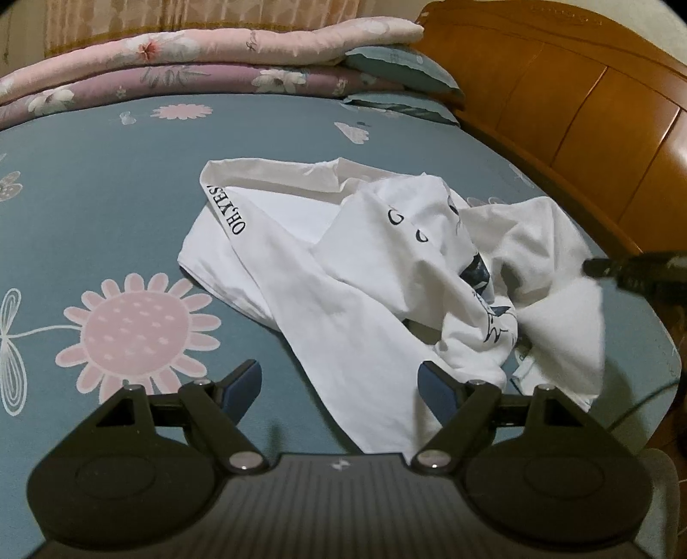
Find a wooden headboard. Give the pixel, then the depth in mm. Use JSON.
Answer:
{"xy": [579, 107], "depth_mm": 566}

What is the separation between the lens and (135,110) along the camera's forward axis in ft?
1.972

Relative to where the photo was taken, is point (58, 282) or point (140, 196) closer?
point (58, 282)

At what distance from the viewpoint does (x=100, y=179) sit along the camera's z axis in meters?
0.363

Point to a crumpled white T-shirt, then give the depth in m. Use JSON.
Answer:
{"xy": [343, 275], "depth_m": 0.223}

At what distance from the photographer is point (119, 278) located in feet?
0.836

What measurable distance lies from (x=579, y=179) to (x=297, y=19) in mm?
2167

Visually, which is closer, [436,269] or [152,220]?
[436,269]

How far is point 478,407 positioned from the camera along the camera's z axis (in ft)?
0.257

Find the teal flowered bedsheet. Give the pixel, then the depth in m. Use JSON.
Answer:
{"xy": [107, 206], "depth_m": 0.325}

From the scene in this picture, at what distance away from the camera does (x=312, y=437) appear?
20.0cm

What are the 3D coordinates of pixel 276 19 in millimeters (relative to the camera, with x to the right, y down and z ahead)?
(-403, -1914, 1649)

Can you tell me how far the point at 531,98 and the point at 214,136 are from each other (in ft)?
2.975

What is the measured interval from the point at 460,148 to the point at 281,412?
0.839 m

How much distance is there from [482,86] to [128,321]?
4.065 ft

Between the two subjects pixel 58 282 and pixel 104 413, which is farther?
pixel 58 282

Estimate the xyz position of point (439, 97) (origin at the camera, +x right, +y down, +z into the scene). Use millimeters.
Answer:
(401, -720, 1001)

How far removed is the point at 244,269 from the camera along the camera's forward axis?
283mm

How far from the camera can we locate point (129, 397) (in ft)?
0.252

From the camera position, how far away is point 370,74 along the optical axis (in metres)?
0.896
